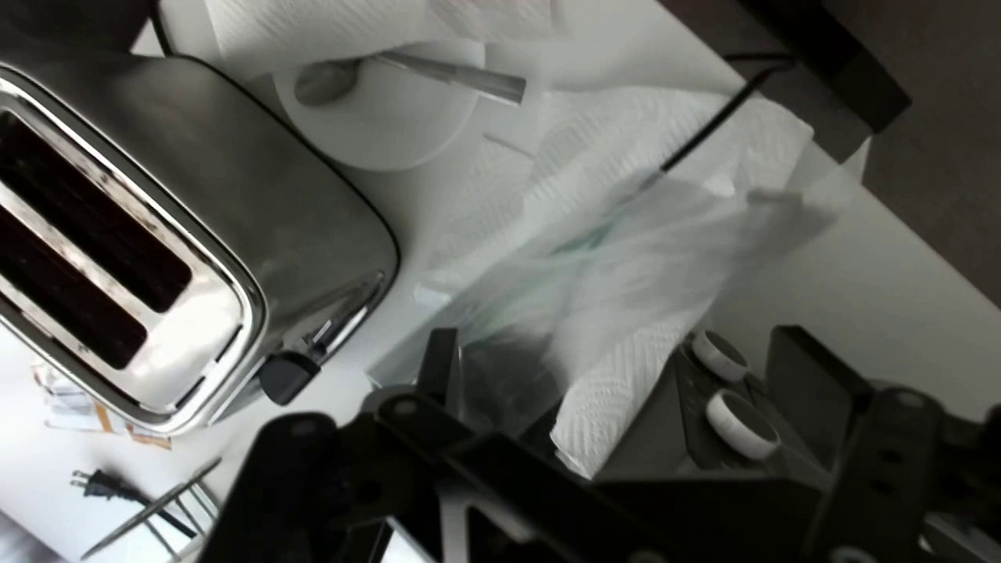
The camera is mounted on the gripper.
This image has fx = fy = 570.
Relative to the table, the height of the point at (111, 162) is 18.1cm.
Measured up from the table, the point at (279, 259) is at 15.5cm.
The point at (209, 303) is 18.1cm above the table.
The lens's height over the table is 46.8cm.
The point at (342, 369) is 0.0cm above the table.
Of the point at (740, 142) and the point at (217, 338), the point at (217, 338) is higher.
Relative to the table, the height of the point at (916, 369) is 0.0cm.
